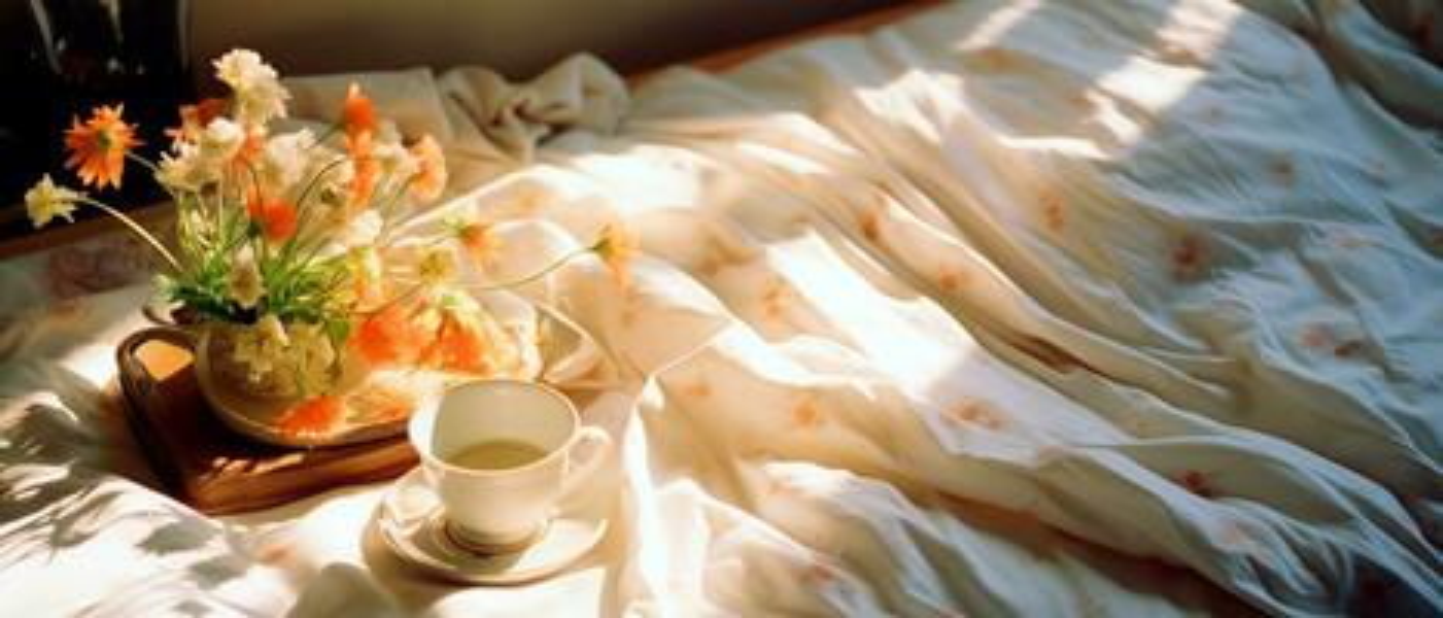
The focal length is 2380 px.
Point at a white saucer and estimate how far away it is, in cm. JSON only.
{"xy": [461, 563], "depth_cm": 151.4}
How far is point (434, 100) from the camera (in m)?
1.912
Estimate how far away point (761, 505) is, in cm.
156.1
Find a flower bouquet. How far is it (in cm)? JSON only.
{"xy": [310, 261], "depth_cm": 154.4}
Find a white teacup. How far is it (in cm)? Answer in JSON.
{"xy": [502, 458], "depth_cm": 152.5}
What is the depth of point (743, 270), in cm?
176.4
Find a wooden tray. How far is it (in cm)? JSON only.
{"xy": [227, 452], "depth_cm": 159.0}
